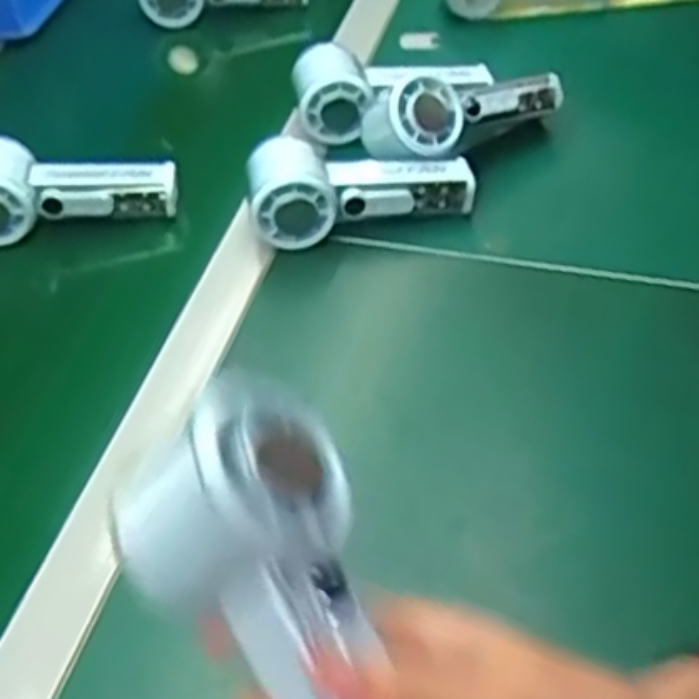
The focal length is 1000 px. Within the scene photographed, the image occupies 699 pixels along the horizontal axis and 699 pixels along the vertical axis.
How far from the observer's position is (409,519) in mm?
792

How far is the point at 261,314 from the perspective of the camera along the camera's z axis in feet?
2.400

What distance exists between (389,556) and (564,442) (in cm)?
17.0

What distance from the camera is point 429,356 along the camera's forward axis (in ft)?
2.435

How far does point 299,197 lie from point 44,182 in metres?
0.193

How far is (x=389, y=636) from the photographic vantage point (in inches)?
11.89

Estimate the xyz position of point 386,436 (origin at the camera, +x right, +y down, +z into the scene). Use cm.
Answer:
(2.8, 6.7, 76.8)

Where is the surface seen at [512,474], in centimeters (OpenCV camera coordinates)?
(12.9, 9.8, 78.0)

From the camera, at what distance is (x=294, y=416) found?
12.67 inches

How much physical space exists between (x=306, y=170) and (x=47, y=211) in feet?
0.627

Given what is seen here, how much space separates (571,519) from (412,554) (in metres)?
0.131

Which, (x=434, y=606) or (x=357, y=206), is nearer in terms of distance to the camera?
(x=434, y=606)

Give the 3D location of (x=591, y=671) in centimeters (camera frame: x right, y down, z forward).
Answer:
(7.5, 10.0, 30.6)

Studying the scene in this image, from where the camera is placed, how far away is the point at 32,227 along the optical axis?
725 mm

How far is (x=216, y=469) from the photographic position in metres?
0.284

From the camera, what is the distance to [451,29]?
105.6cm

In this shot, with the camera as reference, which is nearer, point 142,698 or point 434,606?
point 434,606

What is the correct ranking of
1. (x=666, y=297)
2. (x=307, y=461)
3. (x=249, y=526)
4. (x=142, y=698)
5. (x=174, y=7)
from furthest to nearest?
(x=174, y=7) → (x=666, y=297) → (x=142, y=698) → (x=307, y=461) → (x=249, y=526)

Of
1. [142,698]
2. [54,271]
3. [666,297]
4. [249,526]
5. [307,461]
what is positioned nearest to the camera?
[249,526]

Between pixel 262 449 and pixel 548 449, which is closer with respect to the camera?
pixel 262 449

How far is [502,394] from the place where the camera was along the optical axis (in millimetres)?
748

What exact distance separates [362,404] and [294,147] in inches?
7.98

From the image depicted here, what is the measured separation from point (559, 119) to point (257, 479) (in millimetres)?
580
